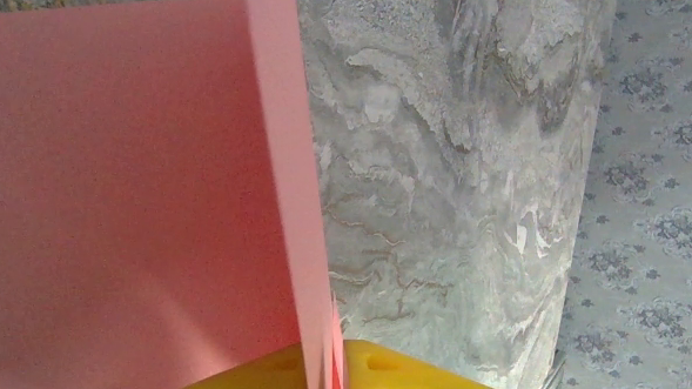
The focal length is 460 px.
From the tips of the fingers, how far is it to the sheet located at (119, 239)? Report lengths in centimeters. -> roughly 5.2 cm
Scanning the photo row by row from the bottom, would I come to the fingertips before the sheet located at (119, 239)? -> yes
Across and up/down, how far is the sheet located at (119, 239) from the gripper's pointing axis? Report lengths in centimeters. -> left 4.5 cm, up 2.0 cm
